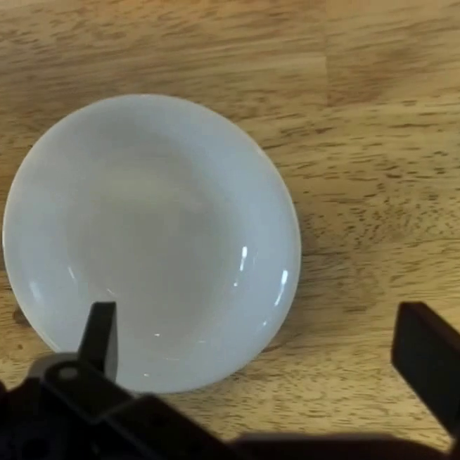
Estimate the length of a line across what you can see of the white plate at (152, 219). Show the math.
True size: about 13.6 cm
Edges: (19, 170), (287, 311)
Size in the image = sqrt((287 - 19)^2 + (311 - 170)^2) = 303 px
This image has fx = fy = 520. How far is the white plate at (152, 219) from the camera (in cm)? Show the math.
Depth = focal length * true size / size in the image = 520 * 13.6 / 303 = 23.3 cm
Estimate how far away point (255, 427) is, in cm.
27.8
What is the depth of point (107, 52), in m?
0.246
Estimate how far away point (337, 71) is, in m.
0.227
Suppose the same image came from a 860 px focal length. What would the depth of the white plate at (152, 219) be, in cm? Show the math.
Depth = focal length * true size / size in the image = 860 * 13.6 / 303 = 38.6 cm
